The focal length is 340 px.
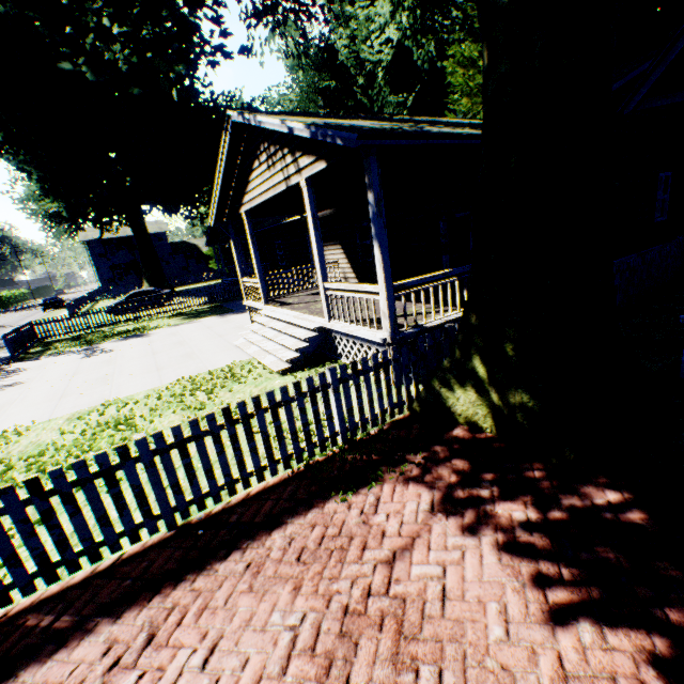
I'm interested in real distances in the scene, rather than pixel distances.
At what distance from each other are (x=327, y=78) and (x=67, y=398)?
48.6m

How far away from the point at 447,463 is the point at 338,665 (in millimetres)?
2587

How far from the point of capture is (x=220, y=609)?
3.14 m

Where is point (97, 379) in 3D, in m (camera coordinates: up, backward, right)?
(-1.20, -10.77, -7.69)

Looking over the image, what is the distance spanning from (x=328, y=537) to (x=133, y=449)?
443 centimetres

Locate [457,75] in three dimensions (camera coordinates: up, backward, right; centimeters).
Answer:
(1195, -1532, 519)

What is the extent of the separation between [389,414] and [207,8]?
227 inches

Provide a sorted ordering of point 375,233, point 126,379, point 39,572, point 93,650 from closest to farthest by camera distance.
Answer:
point 93,650
point 39,572
point 375,233
point 126,379

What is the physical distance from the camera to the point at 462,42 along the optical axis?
1469 inches

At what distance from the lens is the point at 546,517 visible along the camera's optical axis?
355cm

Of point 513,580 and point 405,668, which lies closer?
point 405,668

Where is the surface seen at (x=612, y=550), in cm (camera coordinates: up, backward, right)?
(-190, -311, 246)

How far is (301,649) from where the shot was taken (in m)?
2.73

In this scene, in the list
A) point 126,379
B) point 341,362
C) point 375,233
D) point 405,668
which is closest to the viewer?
point 405,668

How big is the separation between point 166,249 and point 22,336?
127 feet

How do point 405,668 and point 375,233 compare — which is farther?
point 375,233

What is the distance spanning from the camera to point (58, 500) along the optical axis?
5.09 m

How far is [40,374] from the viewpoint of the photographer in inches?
494

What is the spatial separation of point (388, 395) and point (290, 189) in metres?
6.32

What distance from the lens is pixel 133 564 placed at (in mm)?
3770

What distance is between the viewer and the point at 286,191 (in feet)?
30.4

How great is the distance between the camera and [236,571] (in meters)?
3.50

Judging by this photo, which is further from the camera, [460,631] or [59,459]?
[59,459]
